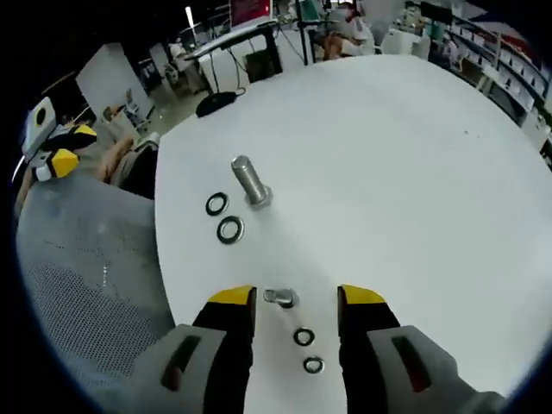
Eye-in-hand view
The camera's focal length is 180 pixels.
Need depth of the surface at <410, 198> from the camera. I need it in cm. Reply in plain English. From the viewpoint of this photo, the surface at <410, 198> is 19.1 centimetres away.
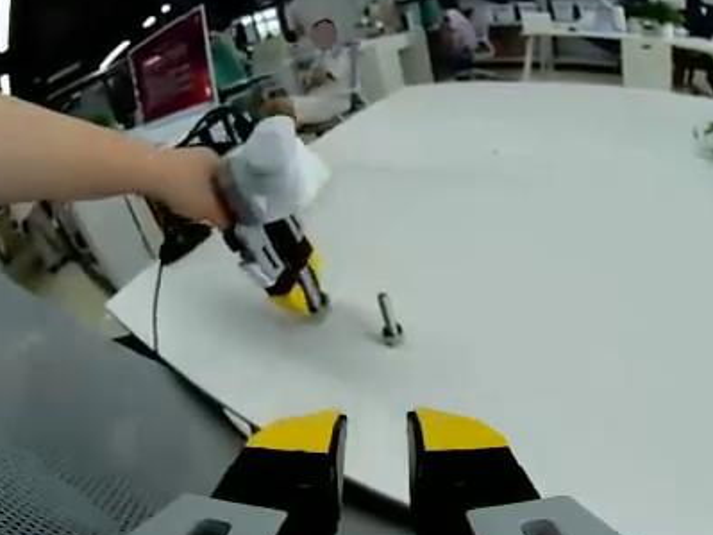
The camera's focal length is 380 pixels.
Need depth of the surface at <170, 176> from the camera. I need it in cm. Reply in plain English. From the viewpoint of this photo, the surface at <170, 176> is 27.6 centimetres away.
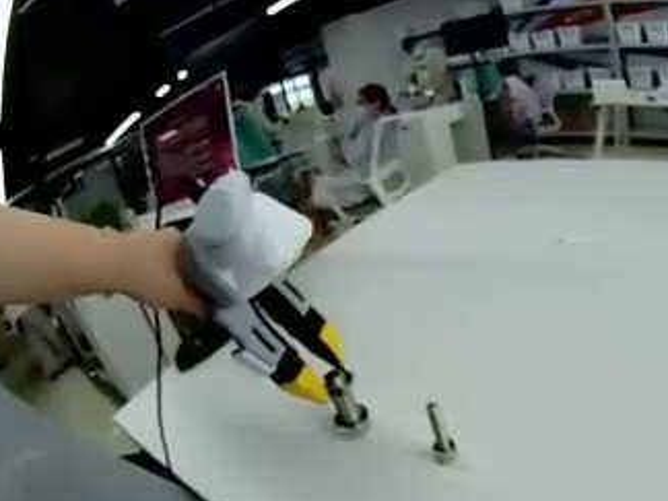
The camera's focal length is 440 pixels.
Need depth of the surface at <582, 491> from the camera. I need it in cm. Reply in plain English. From the viewpoint of this photo, the surface at <582, 491> is 24.3 centimetres away.
